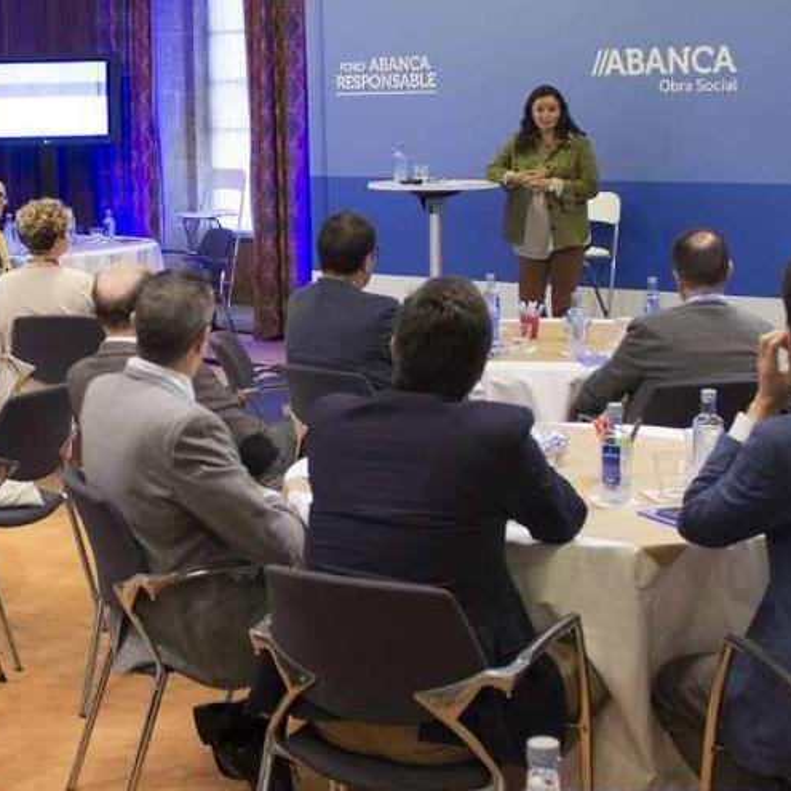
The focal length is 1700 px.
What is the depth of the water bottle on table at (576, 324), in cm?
624.6
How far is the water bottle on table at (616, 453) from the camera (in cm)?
391.0
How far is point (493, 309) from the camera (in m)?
6.22
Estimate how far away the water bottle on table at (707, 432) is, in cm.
400.4
